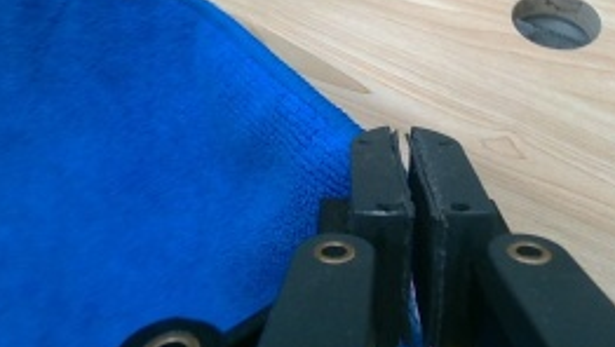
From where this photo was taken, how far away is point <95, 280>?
The depth is 0.209 meters.
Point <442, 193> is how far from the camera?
It's 0.080 meters away.
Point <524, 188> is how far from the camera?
0.224 meters.
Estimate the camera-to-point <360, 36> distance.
Estimated at 0.288 meters.
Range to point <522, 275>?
That's 0.063 meters.
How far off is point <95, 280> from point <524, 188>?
It comes to 0.184 meters.
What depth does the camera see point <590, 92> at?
It's roughly 0.247 meters from the lens.
